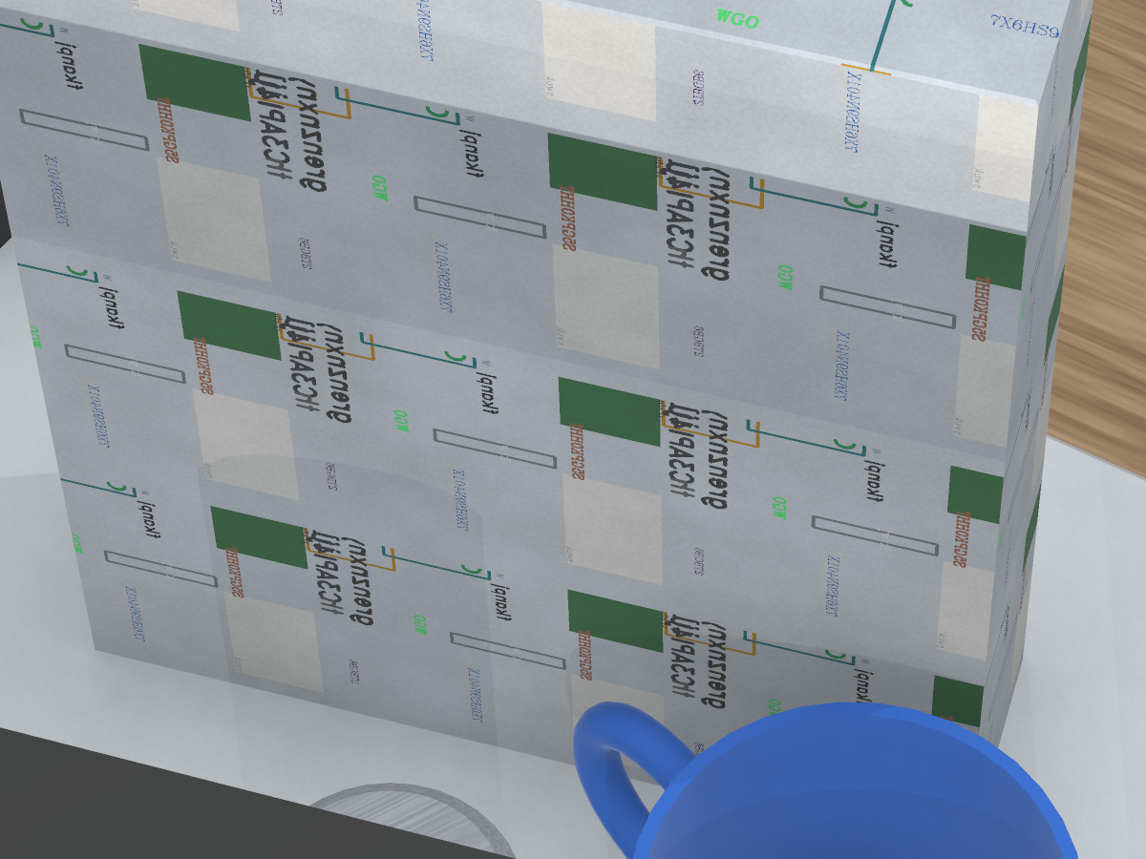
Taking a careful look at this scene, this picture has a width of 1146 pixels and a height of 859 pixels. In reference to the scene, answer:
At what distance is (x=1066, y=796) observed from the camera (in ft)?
3.53

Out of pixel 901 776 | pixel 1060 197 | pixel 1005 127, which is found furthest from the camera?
pixel 901 776

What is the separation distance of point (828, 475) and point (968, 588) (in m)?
0.04

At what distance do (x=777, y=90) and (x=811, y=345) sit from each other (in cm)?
7.7

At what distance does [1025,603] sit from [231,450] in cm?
18.2

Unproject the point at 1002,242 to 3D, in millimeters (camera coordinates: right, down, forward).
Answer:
(78, -34, 877)

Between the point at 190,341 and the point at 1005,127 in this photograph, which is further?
the point at 190,341

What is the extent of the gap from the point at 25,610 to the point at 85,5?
0.808 ft

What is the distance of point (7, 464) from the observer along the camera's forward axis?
3.712 ft

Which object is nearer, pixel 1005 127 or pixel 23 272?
pixel 1005 127

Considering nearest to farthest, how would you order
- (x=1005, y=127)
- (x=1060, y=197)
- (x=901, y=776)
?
(x=1005, y=127) → (x=1060, y=197) → (x=901, y=776)

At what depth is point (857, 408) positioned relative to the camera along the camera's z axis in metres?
0.93

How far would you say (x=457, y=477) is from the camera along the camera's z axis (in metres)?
1.00

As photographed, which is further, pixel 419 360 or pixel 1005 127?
pixel 419 360

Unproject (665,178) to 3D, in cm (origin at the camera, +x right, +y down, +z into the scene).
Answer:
(1.7, -4.6, 89.0)

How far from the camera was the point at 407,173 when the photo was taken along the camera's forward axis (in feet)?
2.99

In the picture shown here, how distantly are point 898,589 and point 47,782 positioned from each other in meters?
0.28

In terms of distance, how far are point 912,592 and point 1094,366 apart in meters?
1.08

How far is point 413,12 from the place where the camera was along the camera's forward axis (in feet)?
2.85

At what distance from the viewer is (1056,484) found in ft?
3.68

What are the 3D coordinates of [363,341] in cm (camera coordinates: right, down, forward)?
(-4.2, -1.8, 96.4)

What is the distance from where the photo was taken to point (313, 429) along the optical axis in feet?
3.27

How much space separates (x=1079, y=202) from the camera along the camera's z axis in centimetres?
209.4
